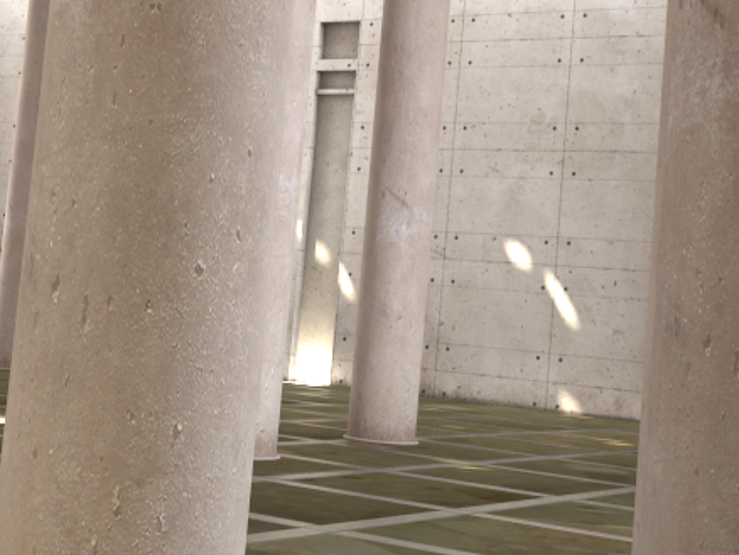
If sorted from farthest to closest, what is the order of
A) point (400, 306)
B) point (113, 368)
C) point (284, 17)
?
point (400, 306) → point (284, 17) → point (113, 368)

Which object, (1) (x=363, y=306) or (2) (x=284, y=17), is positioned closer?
(2) (x=284, y=17)

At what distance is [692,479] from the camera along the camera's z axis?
235 inches

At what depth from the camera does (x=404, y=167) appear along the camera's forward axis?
17386mm

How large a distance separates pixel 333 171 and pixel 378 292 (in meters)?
13.2

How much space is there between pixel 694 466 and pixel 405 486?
7177mm

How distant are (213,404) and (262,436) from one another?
9.72m

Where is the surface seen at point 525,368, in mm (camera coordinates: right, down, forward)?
(2848, 1649, 27633)

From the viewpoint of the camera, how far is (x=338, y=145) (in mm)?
30375

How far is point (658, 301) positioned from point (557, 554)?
4.04 metres

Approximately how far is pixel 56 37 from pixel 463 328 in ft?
78.5

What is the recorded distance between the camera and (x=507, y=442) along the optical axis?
1901cm

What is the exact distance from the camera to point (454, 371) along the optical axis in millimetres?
28401

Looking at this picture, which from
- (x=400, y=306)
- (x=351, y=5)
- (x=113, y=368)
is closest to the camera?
(x=113, y=368)

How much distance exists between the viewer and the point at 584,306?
27081mm

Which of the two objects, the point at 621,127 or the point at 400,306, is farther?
the point at 621,127

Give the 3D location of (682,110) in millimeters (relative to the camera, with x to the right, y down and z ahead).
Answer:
(1286, -688, 6145)

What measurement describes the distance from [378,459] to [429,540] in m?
5.30

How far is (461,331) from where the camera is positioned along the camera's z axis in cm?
2838

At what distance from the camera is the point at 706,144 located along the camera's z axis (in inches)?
238

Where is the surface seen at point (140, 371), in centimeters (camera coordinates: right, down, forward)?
(-68, 28, 447)

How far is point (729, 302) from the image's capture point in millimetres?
5950

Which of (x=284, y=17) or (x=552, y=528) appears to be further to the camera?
(x=552, y=528)
